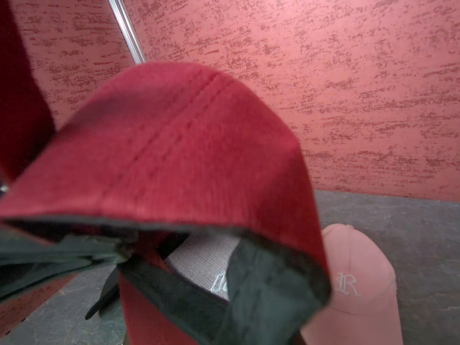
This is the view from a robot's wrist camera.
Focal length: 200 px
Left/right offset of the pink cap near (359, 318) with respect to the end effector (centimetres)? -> Right 16.2 cm.
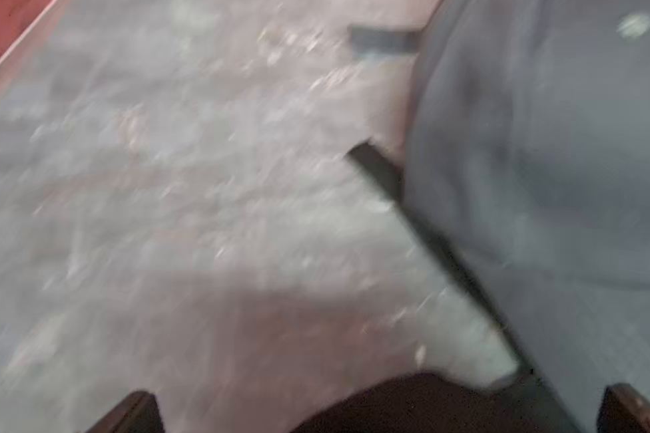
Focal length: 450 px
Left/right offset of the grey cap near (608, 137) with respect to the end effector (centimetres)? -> Right 7.8 cm.
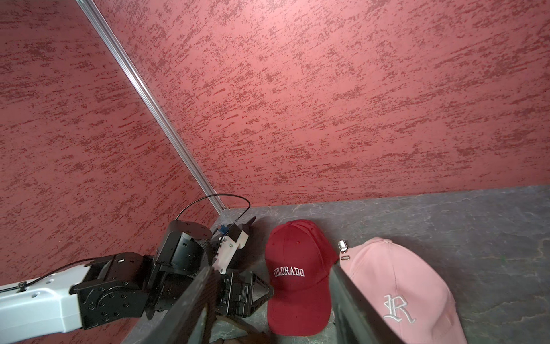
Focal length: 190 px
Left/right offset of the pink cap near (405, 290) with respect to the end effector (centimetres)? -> Right 23.0 cm.
